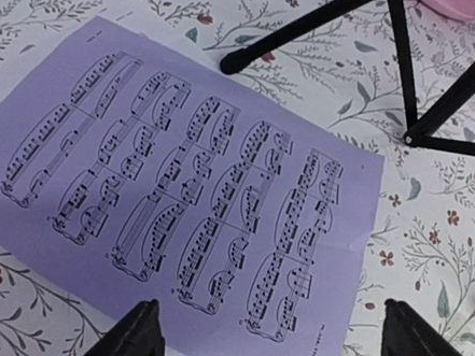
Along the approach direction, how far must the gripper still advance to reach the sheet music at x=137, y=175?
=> 14.2 cm
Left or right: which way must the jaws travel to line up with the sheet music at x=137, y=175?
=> Left
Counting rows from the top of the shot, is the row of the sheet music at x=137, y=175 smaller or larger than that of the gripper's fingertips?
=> Smaller
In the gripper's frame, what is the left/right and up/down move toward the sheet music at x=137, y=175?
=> Left: 9.3 cm and down: 4.1 cm
